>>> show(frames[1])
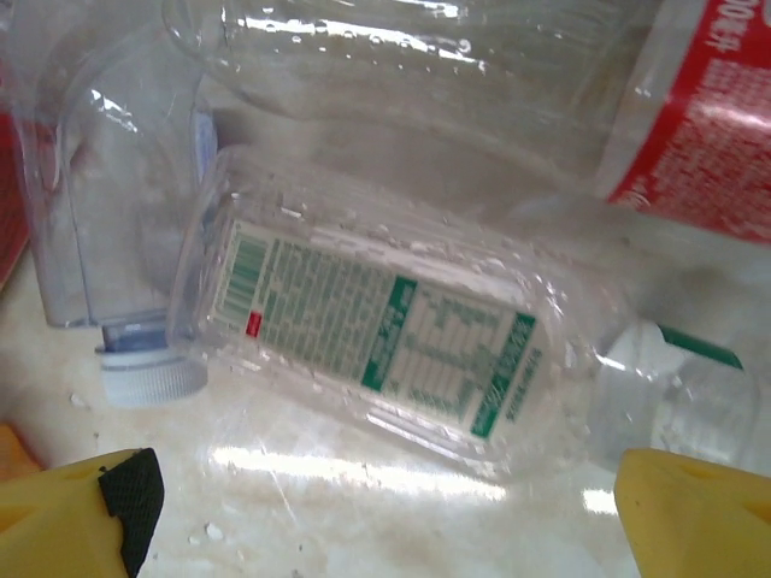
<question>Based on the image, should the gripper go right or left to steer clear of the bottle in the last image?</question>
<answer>right</answer>
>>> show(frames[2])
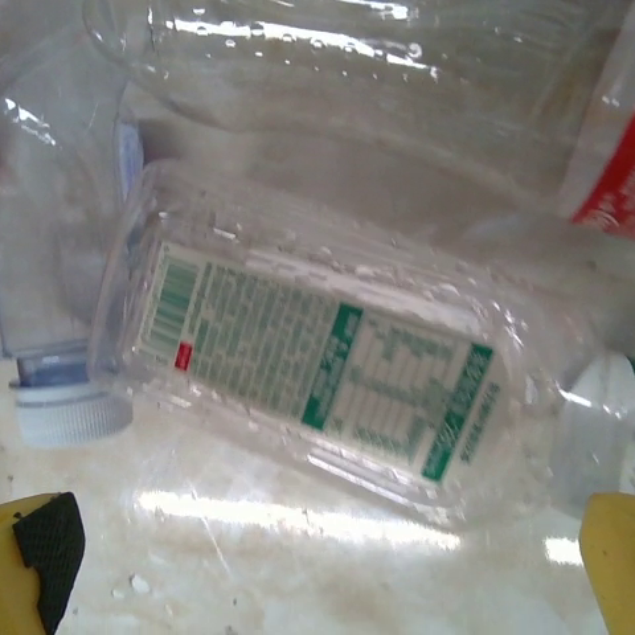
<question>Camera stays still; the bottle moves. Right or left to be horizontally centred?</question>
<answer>right</answer>
